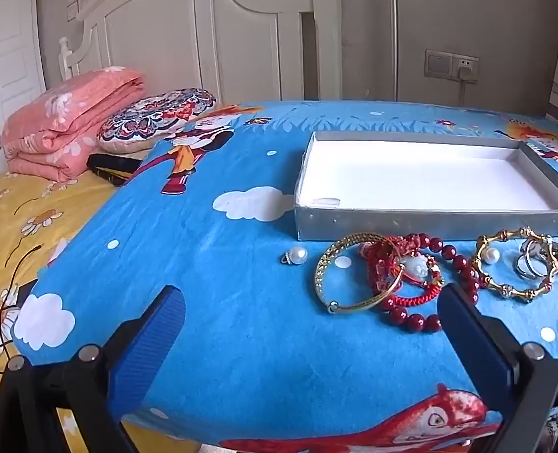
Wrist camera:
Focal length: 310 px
Q: Which of the two, the shallow grey box at [441, 223] or the surface at [272, 39], is further from the camera?
A: My answer is the surface at [272, 39].
Q: How far away from the viewer does the blue cartoon-print tablecloth at [239, 322] sit? Use cm.
A: Estimated at 18.9 cm.
Q: farther from camera: the surface at [386, 410] or the surface at [159, 166]?
A: The surface at [159, 166], it's more distant.
Q: Estimate the true distance between the blue cartoon-print tablecloth at [239, 322] and the shallow grey box at [441, 223]. Use cm.
A: That's roughly 16.4 cm.
Q: The surface at [406, 170]: how much farther than the surface at [440, 226]? Use cm.
A: About 10.4 cm.
Q: How far from the surface at [304, 270] is the surface at [347, 177]? Use cm.
A: Somewhere around 13.6 cm.
Q: The surface at [347, 177] or the surface at [304, 270], farther from camera?
A: Farther: the surface at [347, 177]
Q: Estimate the distance that separates the surface at [406, 170] and the surface at [272, 39]. Use cm.
A: I get 76.5 cm.
